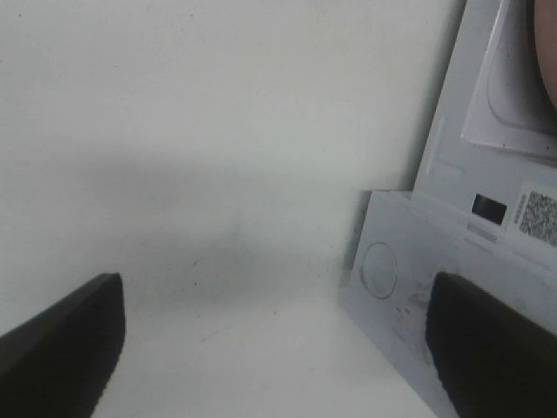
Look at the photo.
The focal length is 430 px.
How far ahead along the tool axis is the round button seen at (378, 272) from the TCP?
14.8 centimeters.
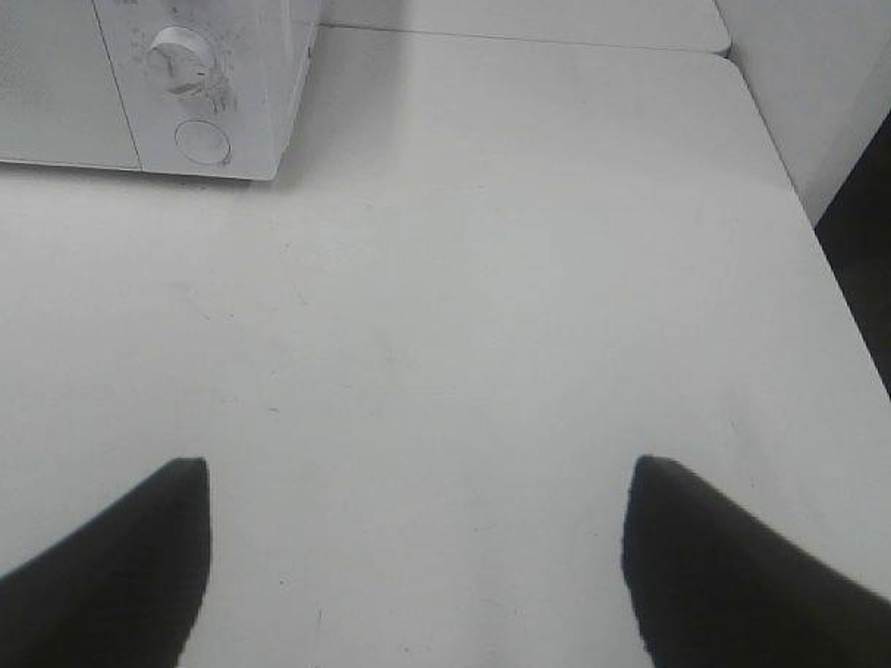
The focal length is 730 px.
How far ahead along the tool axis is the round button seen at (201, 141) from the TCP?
40.2 centimeters.
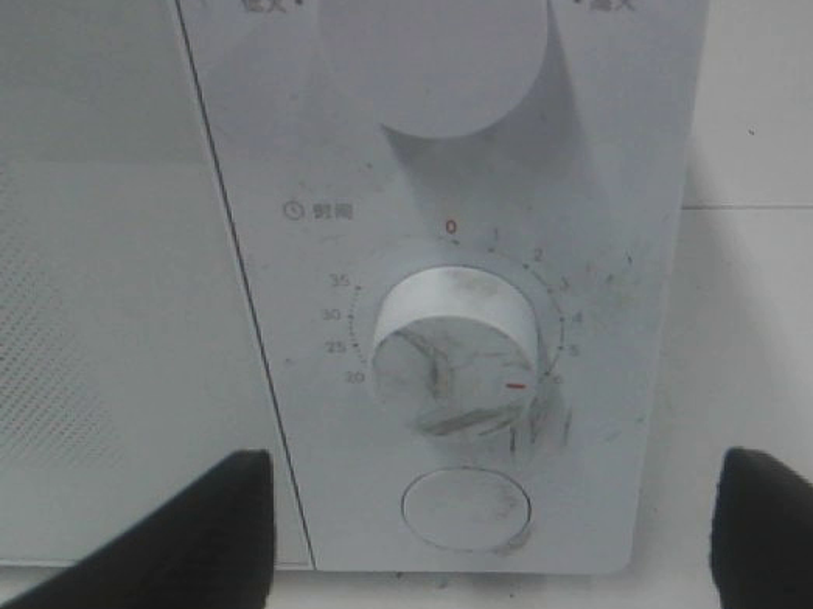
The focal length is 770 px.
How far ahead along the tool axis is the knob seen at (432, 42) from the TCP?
2.9 centimeters.
